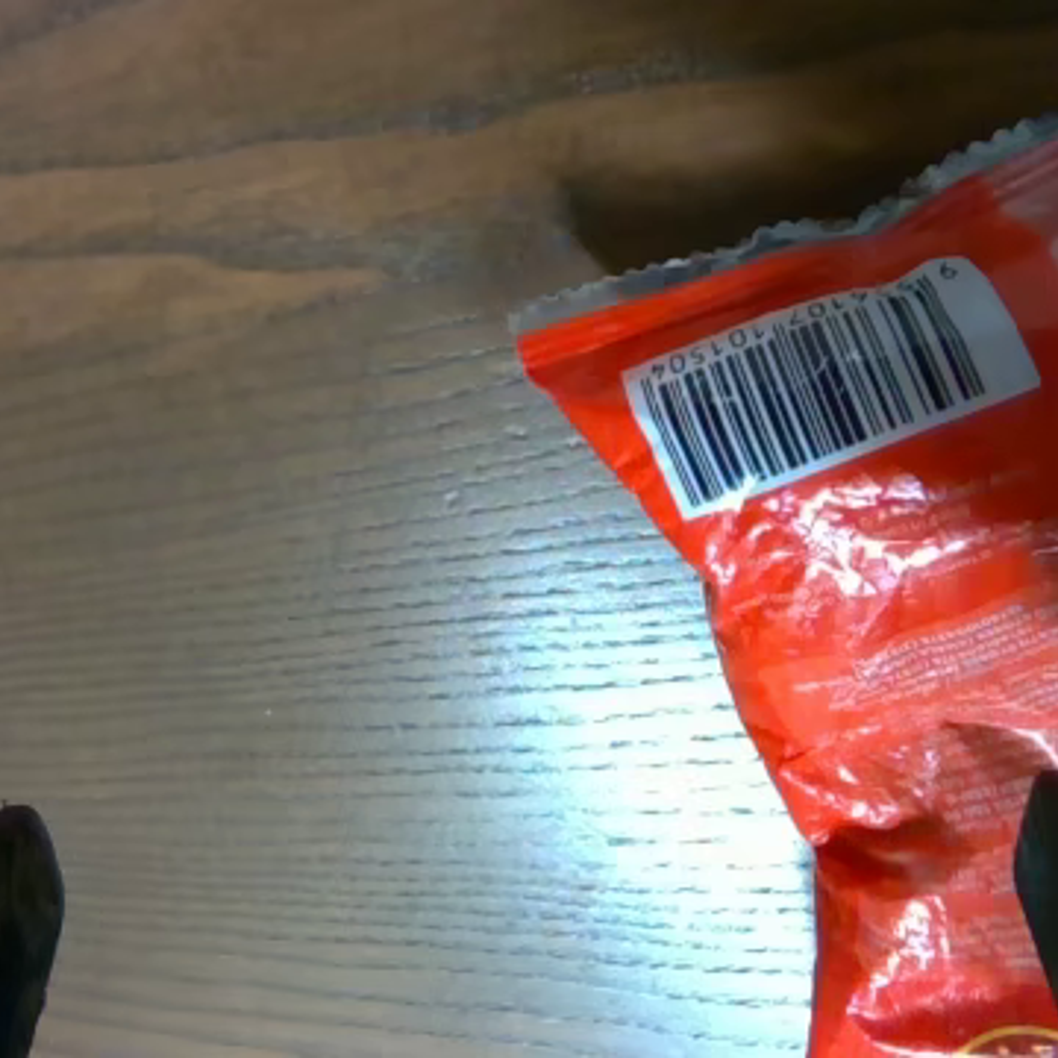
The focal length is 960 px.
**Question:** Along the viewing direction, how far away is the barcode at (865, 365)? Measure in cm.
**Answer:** The camera is 11.2 cm from the barcode at (865, 365).

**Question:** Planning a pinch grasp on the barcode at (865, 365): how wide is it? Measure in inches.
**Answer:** I'd say 0.8 in.

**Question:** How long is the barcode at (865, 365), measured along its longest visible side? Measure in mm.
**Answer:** I'd put the barcode at (865, 365) at 43 mm.

